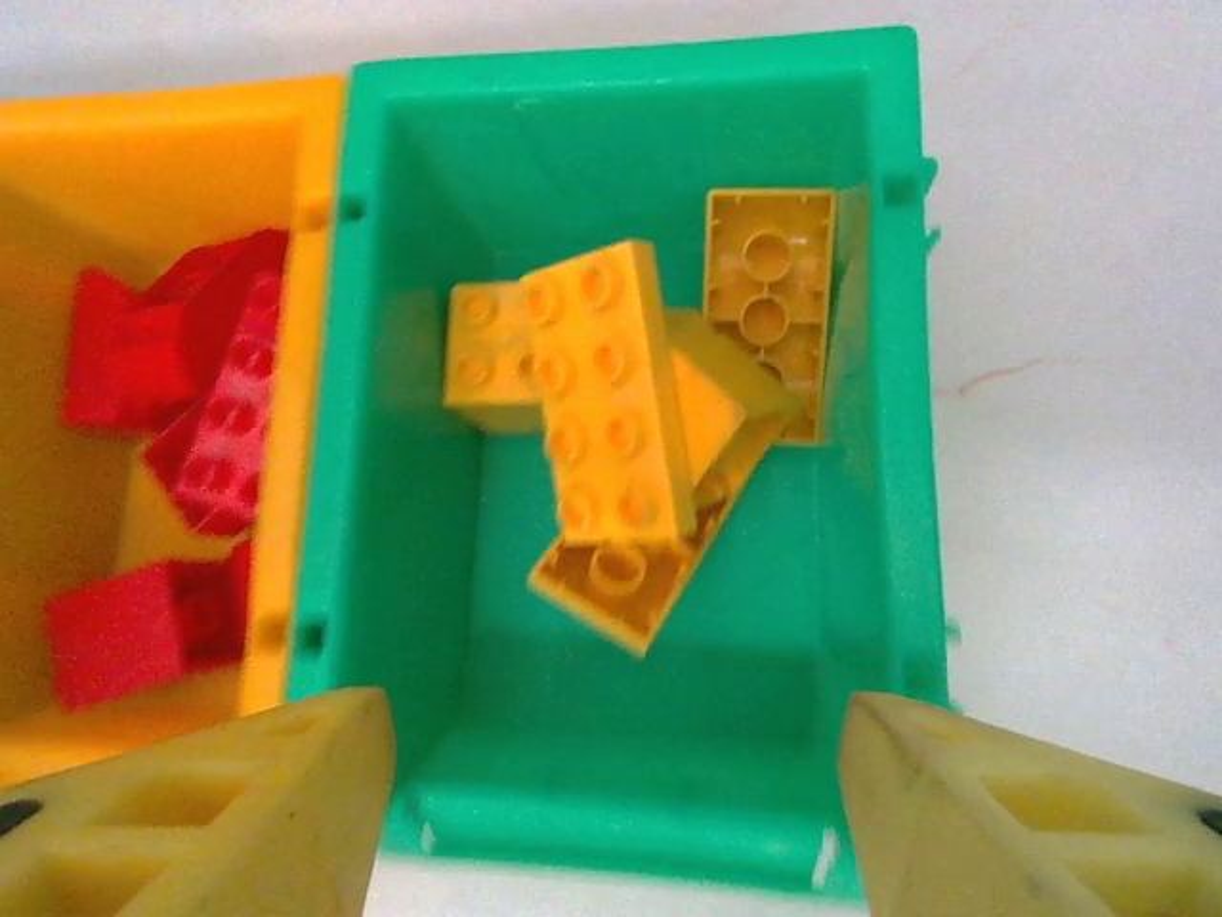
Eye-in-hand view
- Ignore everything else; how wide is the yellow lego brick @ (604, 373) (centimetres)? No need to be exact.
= 3
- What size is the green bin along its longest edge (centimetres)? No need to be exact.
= 18
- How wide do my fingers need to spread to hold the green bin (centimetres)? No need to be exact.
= 12
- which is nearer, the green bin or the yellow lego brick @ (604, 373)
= yellow lego brick
